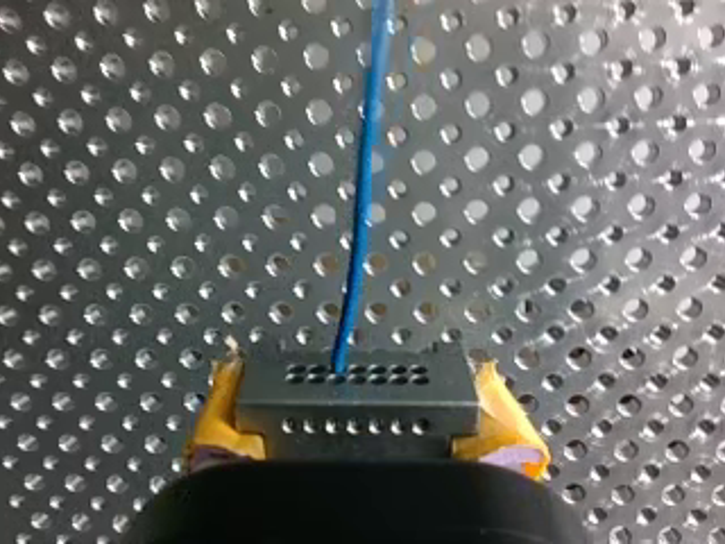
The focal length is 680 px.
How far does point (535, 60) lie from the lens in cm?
25.2

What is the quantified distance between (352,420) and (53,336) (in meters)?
0.222

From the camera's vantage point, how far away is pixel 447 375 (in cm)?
11.9

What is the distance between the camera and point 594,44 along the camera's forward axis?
0.819ft

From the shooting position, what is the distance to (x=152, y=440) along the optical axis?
301 millimetres

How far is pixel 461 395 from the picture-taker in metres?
0.114

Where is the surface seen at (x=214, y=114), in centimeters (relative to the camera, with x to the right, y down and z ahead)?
(-5.8, -6.1, 26.6)

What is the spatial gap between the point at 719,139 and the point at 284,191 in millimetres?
162

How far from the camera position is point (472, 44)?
253mm

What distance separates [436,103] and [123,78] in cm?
12.1

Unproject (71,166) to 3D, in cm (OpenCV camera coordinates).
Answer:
(-11.8, -4.3, 27.5)

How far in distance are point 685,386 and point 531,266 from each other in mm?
78

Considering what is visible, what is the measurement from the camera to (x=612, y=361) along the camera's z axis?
27.4 centimetres

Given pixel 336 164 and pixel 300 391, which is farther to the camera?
pixel 336 164

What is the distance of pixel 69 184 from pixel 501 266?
0.582 ft

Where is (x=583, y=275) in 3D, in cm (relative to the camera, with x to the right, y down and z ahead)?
(8.6, 0.1, 26.7)

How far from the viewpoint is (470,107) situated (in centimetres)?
25.8

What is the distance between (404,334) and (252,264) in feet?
0.226

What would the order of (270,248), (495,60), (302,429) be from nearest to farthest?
(302,429)
(495,60)
(270,248)

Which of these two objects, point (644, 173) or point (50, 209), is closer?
point (644, 173)

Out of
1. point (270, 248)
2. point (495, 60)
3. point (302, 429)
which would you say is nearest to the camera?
point (302, 429)

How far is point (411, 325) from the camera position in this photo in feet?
0.909

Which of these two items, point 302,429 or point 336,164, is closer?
point 302,429
